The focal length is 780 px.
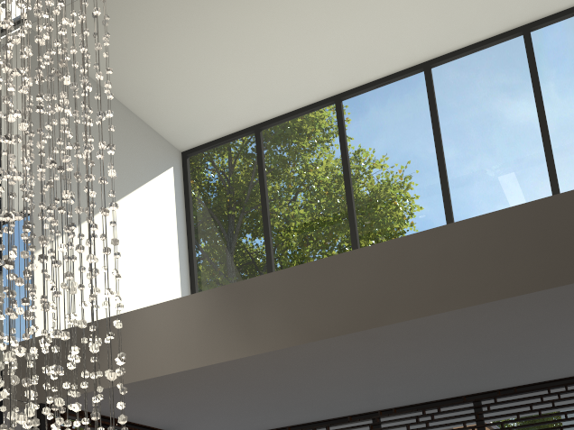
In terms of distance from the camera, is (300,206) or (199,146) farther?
(199,146)

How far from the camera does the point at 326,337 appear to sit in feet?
14.9

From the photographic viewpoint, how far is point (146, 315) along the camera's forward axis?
516 cm

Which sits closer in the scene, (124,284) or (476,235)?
(476,235)

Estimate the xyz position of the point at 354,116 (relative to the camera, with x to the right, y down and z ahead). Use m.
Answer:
(0.63, -0.89, 7.85)

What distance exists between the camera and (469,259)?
436cm

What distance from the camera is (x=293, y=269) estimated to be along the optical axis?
481cm

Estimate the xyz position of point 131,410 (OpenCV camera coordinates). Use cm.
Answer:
(-119, 146, 574)

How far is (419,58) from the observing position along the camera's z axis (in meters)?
7.65

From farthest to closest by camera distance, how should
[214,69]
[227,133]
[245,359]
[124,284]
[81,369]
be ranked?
1. [227,133]
2. [214,69]
3. [124,284]
4. [81,369]
5. [245,359]

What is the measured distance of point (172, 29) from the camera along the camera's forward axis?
6.93 meters

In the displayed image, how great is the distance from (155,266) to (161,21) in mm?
2100

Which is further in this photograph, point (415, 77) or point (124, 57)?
point (415, 77)

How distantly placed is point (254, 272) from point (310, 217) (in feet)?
2.48

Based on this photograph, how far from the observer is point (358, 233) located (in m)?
7.36

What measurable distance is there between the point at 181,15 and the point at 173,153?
6.24 feet

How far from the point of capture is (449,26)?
7317mm

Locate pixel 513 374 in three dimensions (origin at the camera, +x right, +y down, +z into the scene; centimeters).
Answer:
(169, 118, 579)

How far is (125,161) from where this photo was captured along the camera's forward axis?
295 inches

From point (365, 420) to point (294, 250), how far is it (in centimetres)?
184

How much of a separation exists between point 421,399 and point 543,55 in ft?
10.3

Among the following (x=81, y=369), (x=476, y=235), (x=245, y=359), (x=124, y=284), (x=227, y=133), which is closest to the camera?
(x=476, y=235)

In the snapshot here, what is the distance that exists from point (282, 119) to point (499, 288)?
432 centimetres
